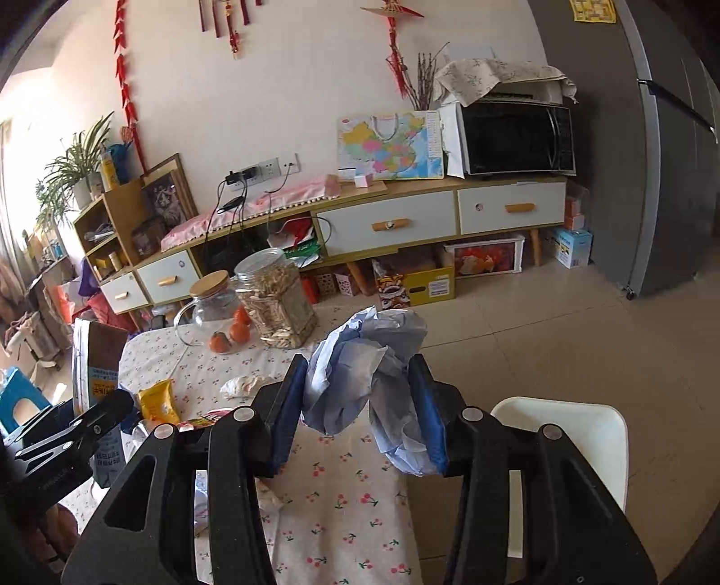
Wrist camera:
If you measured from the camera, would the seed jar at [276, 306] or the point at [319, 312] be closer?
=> Pretty sure it's the seed jar at [276, 306].
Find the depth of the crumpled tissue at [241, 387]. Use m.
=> Its depth is about 0.353 m.
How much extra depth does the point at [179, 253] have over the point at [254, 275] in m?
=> Depth difference is 0.564 m.
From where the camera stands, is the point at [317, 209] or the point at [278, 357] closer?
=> The point at [278, 357] is closer to the camera.
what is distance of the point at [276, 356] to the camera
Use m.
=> I'd say 0.435 m.
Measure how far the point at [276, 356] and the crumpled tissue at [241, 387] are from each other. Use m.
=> It's about 0.092 m.
